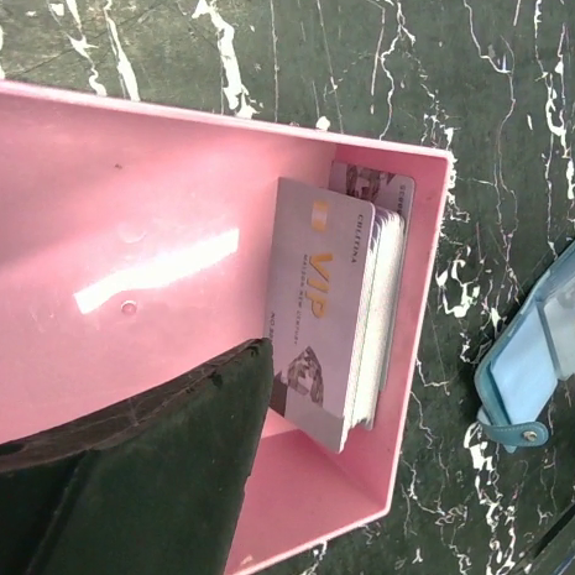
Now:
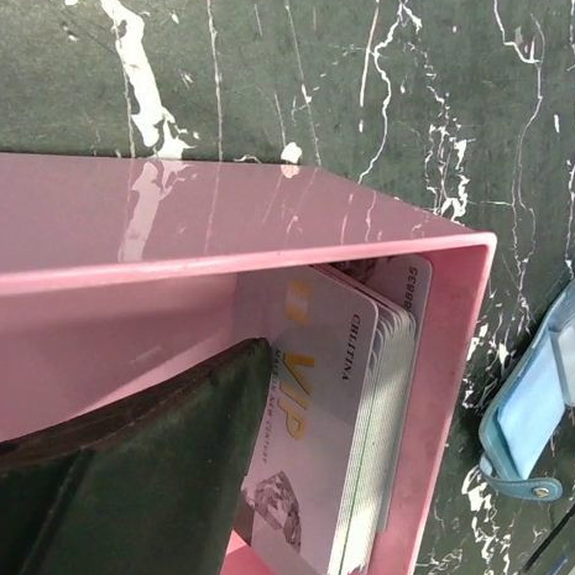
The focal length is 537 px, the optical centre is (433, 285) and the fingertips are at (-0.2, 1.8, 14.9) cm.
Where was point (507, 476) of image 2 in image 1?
[500, 424]
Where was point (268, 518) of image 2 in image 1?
[298, 388]
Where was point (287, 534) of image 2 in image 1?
[313, 395]
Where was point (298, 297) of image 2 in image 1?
[320, 211]
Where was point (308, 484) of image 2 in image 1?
[328, 349]
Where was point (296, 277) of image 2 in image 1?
[318, 197]
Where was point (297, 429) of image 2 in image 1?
[320, 310]
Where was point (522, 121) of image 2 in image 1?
[499, 118]
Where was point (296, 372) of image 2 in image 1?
[319, 267]
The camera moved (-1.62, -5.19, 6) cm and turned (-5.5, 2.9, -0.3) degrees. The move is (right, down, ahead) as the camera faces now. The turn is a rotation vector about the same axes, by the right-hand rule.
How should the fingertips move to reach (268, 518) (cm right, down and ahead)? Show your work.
Match in image 1: (298, 388)
Lens distortion: small
Corrected for the turn = (298, 388) rotated by (5.5, -2.9, 0.3) degrees = (270, 336)
Shift in y = 336 - 518 = -182 px
Pixels from centre = 336 - 285 = 51 px
Depth = (focal length * move down - pixels from centre * move ahead) / shift = (537 * (-5.19) - 51 * 6) / (-182) = (-2787.03 - 306) / (-182) = -3093.03 / (-182) = 17.0 cm
Right of the camera = (x - centre x) * depth / focal length = (268 - 433) * 17.0 / 537 = -5.2 cm
Down from the camera = (y - centre y) * depth / focal length = (518 - 285) * 17.0 / 537 = 7.4 cm
Offset = (right, down, depth) - fingertips = (-5.2, 7.4, 17.0) - (-0.2, 1.8, 14.9) = (-5.0, 5.6, 2.1) cm
Between the fingers? no
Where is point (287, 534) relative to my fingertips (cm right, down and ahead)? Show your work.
Match in image 1: (313, 395)
Lens distortion: small
Corrected for the turn = (313, 395) rotated by (5.5, -2.9, 0.3) degrees = (286, 343)
Shift in y = 343 - 534 = -191 px
Pixels from centre = 343 - 285 = 58 px
Depth = (focal length * move down - pixels from centre * move ahead) / shift = (537 * (-5.19) - 58 * 6) / (-191) = (-2787.03 - 348) / (-191) = -3135.03 / (-191) = 16.4 cm
Right of the camera = (x - centre x) * depth / focal length = (287 - 433) * 16.4 / 537 = -4.5 cm
Down from the camera = (y - centre y) * depth / focal length = (534 - 285) * 16.4 / 537 = 7.6 cm
Offset = (right, down, depth) - fingertips = (-4.5, 7.6, 16.4) - (-0.2, 1.8, 14.9) = (-4.3, 5.8, 1.5) cm
Between the fingers? no
